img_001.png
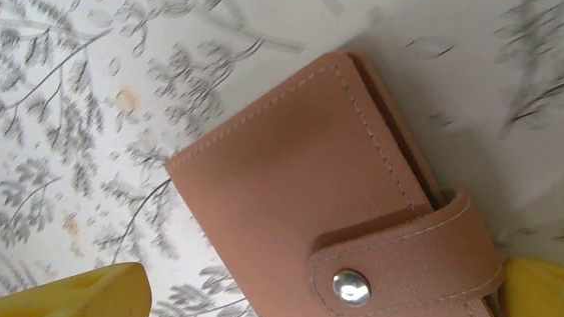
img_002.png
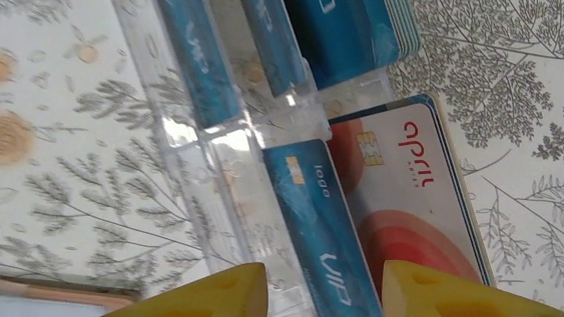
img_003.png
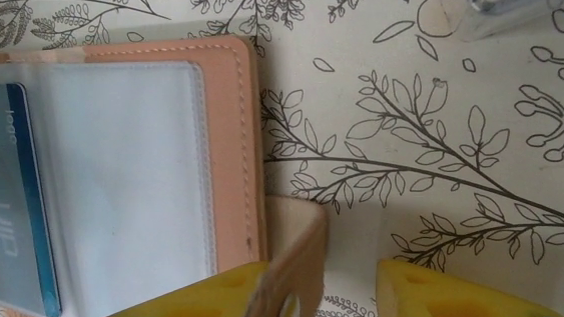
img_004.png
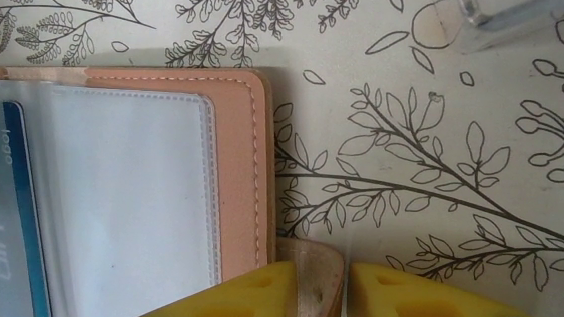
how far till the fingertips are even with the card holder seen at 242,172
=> 0.008 m.
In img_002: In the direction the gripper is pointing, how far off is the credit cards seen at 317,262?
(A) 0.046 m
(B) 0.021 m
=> A
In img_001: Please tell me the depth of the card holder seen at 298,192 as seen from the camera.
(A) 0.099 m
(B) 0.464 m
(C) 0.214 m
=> A
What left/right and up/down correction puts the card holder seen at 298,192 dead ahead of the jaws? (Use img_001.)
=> Left 0.007 m / up 0.016 m.
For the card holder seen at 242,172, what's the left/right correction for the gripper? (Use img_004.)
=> Left 0.019 m.
